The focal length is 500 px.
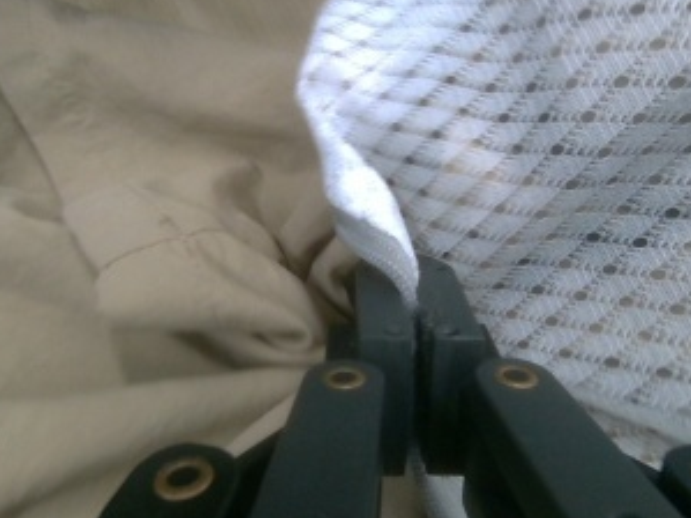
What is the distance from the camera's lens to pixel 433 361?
0.08m

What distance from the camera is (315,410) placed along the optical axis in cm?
6.4

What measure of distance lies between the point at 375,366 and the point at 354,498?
0.099ft

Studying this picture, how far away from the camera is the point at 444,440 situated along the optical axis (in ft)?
0.26

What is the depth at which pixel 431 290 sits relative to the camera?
0.09 metres

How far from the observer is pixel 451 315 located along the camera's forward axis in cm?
8.4

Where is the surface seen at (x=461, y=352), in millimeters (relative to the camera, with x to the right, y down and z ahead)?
(18, 15, 78)

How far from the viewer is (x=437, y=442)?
0.08m

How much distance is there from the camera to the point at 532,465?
0.176 ft

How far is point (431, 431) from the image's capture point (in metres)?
0.08

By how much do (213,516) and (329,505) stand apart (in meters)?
0.01

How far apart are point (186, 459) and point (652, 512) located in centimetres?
5.0

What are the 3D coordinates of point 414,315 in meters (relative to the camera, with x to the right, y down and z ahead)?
(0.012, 0.010, 0.090)

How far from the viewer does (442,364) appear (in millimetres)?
78

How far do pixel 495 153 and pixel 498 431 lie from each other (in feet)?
0.29

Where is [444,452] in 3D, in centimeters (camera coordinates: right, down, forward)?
(1.6, 3.1, 8.0)
